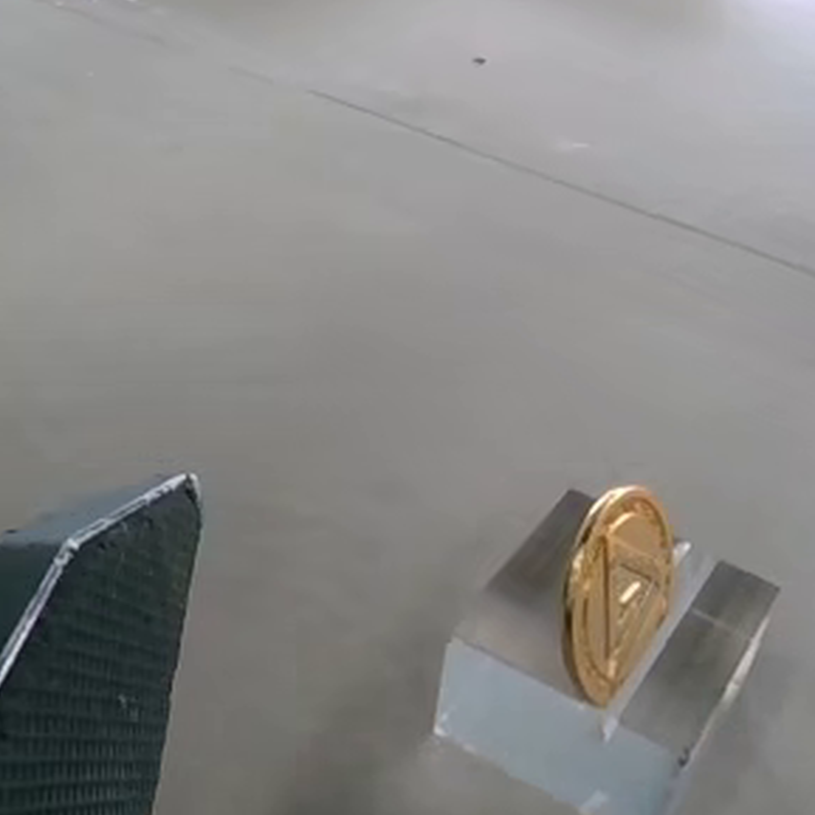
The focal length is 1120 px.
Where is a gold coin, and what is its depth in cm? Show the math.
Pixel: (619, 587)
Endpoints: (589, 700), (649, 492)
Size in pixels = sqrt((649 - 589)**2 + (700 - 492)**2) = 216 px
Physical size ~ 2.6 cm
Distance = focal length * physical size / size in pixels = 1120 * 2.6 / 216 = 13.5 cm
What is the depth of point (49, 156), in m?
0.250
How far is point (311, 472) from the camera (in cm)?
18.3
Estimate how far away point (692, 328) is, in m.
0.235
